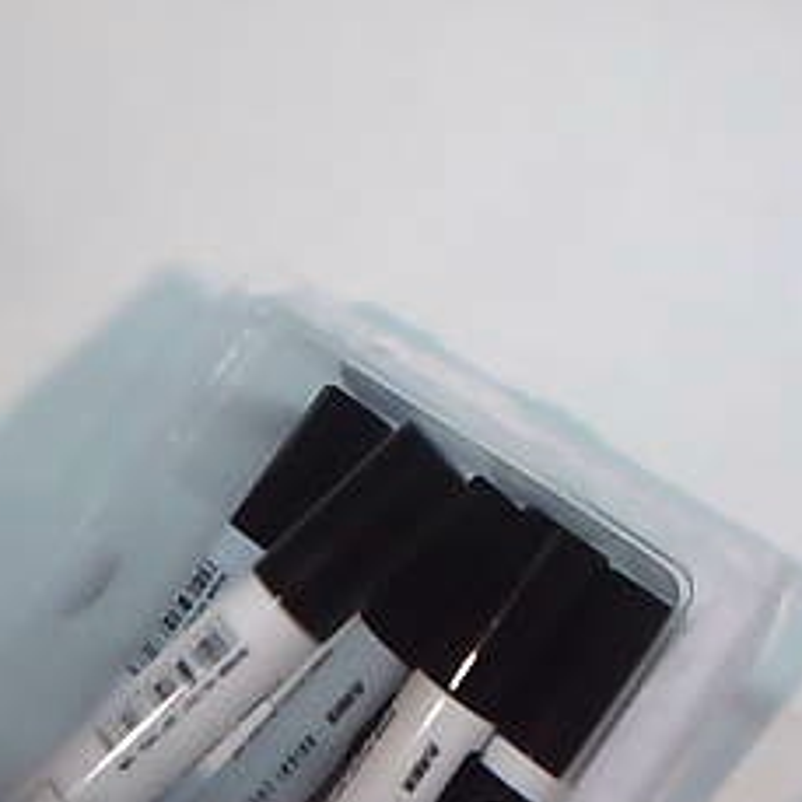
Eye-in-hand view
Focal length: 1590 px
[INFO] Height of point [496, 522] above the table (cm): 1.8
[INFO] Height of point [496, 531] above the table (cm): 1.8
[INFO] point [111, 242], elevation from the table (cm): 0.0
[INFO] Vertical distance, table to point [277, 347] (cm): 0.0
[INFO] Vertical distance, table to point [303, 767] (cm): 1.6
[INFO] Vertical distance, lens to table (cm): 25.5
